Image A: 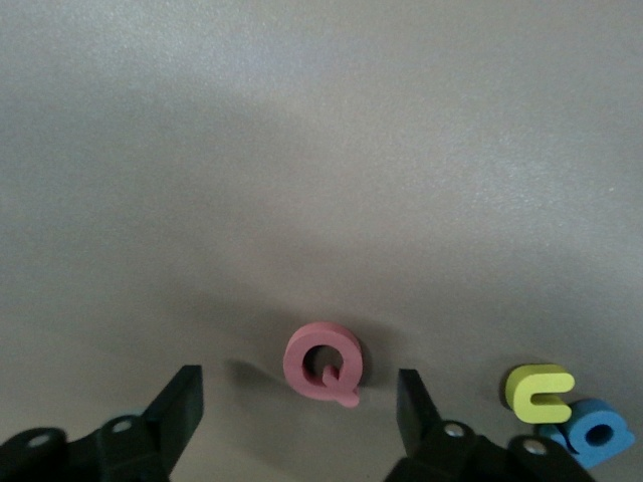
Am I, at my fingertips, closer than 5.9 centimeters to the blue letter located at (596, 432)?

no

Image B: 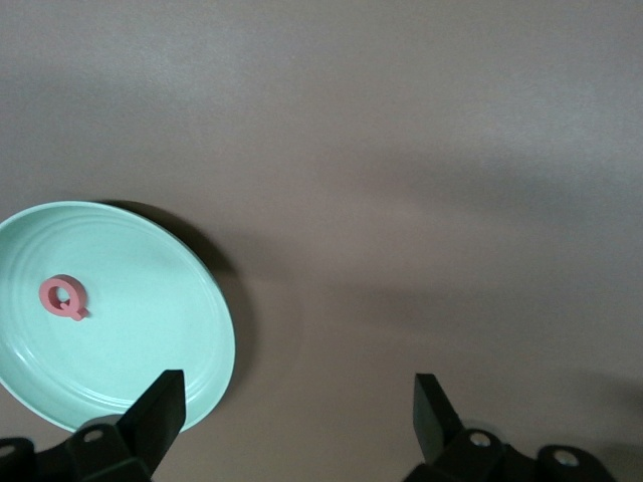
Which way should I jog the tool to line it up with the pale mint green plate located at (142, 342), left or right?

left

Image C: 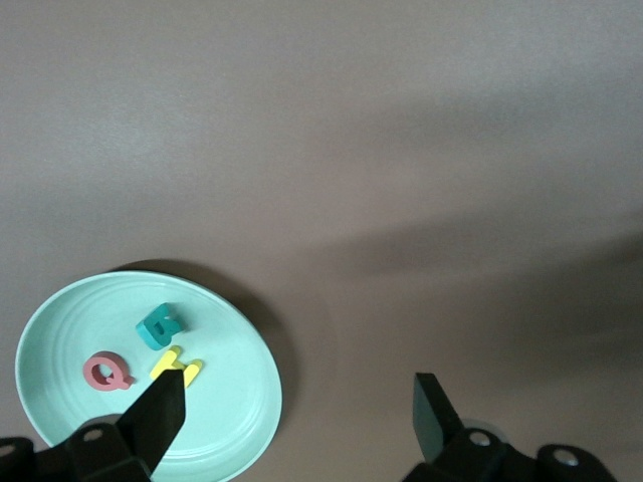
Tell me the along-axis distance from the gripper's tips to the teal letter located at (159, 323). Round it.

12 centimeters

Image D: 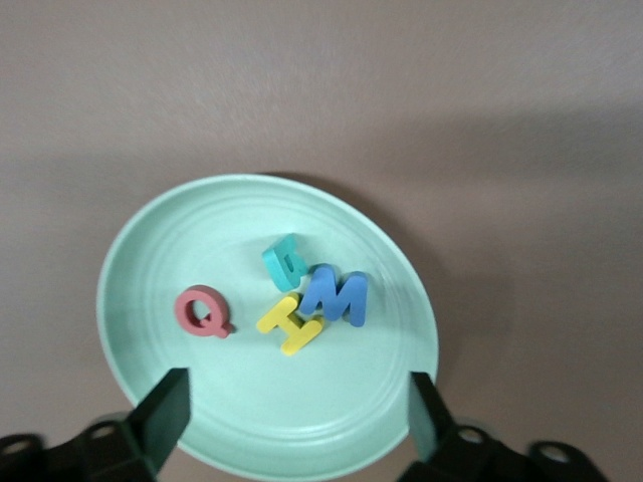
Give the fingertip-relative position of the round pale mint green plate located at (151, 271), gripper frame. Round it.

10 centimeters left, 4 centimeters up, 8 centimeters forward

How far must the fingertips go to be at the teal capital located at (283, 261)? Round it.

6 centimeters

